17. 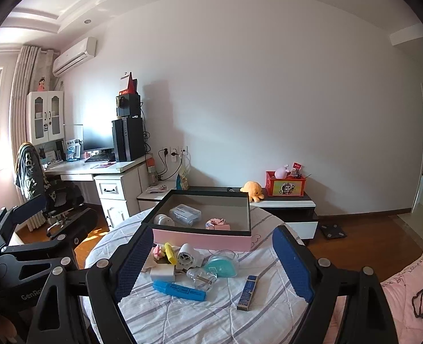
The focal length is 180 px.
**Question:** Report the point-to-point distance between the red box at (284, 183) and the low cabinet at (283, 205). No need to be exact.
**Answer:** 0.2 meters

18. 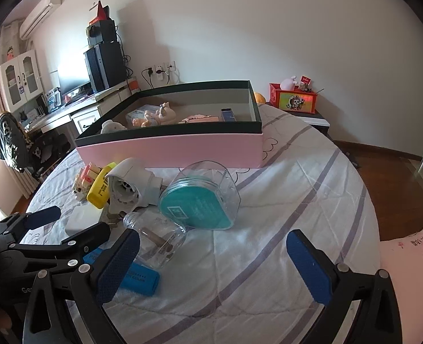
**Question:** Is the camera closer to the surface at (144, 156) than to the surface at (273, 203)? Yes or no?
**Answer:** no

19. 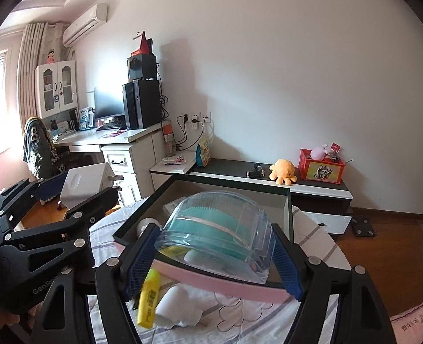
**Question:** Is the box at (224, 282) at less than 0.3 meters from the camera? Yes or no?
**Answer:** yes

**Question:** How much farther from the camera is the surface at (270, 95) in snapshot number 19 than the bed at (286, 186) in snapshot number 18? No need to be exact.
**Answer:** 1.0 meters

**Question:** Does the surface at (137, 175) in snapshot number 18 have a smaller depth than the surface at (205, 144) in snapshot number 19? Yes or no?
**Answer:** yes

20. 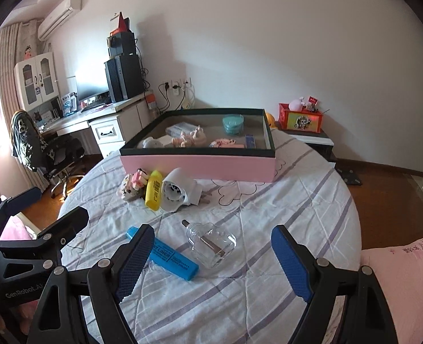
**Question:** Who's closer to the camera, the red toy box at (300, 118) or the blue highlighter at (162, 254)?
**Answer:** the blue highlighter

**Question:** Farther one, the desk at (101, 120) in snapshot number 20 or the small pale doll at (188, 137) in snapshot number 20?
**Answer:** the desk

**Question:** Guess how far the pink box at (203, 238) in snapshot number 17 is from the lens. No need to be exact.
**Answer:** 0.4 meters

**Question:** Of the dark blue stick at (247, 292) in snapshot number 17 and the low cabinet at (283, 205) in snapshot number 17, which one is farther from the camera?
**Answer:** the low cabinet

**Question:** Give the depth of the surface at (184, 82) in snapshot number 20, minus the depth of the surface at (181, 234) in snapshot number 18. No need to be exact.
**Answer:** 1.2 meters

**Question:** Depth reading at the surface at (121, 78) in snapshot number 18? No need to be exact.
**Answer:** 1.1 meters

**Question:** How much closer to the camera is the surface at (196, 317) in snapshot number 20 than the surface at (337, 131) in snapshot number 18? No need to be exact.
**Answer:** 1.2 meters

